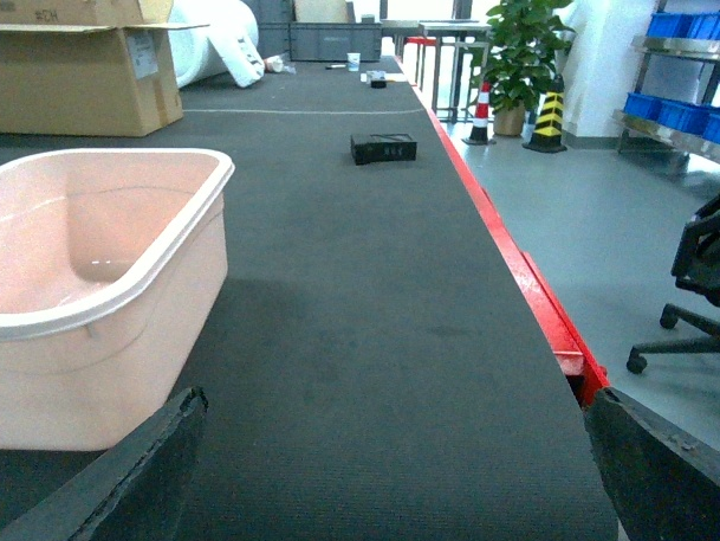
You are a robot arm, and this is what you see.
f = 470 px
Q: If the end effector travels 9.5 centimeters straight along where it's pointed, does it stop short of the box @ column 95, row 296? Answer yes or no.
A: yes
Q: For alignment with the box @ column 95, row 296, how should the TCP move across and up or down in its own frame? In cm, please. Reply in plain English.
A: The alignment correction needed for the box @ column 95, row 296 in the gripper frame is 15.5 centimeters left and 6.4 centimeters down.
